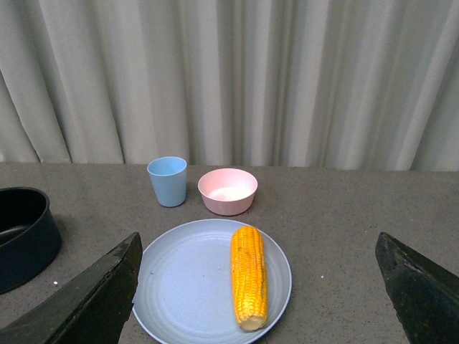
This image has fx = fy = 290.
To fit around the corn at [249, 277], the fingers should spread 0.05 m.
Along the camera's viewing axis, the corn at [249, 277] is 0.37 m out.
